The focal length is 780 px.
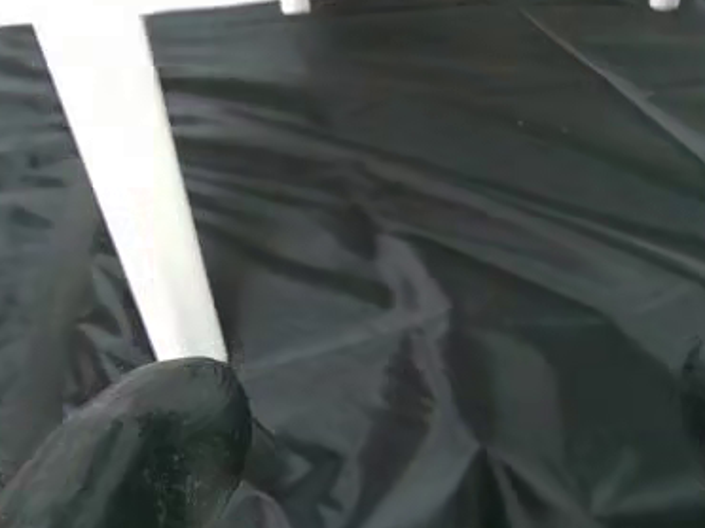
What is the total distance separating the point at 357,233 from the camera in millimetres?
363

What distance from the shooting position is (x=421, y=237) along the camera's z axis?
35.8 centimetres

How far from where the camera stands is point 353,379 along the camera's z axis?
0.29 meters

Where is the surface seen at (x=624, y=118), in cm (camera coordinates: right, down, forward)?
(16.0, -8.6, 44.7)

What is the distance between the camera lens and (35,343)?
31.8cm

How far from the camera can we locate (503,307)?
31.5 cm

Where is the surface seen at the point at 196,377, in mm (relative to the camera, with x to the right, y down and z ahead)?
(-18, 13, 91)

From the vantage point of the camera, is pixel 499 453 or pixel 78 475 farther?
pixel 499 453

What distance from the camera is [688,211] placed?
0.36m

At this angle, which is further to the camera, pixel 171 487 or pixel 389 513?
pixel 389 513

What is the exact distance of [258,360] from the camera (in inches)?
11.94

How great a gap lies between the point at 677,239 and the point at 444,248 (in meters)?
0.11

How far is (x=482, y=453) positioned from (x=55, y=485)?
21.8 centimetres

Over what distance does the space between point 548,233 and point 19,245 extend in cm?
25.0

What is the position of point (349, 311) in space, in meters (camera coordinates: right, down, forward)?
(-0.001, 0.020, 0.321)

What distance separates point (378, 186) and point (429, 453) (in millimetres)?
169

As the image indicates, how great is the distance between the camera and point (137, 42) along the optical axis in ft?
0.81

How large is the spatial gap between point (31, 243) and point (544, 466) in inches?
10.29

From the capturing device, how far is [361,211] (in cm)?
38.0

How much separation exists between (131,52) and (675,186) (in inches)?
10.54
